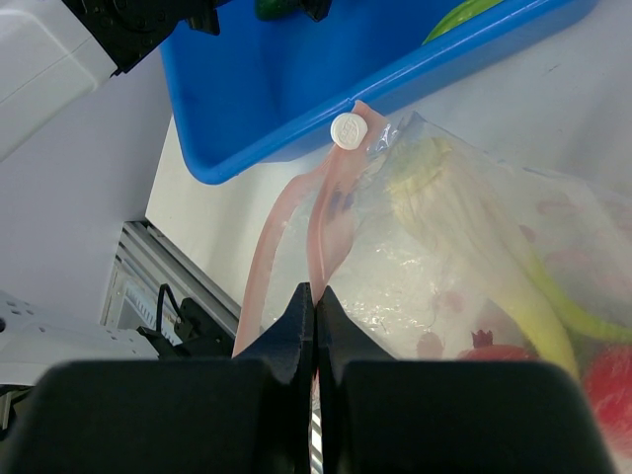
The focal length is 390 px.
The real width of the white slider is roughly 16 millimeters.
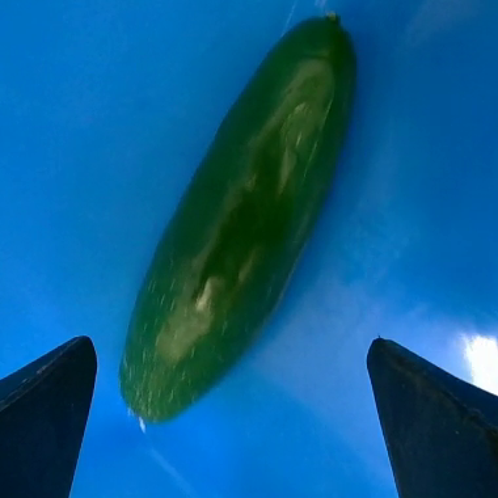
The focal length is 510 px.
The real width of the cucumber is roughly 45 millimeters.
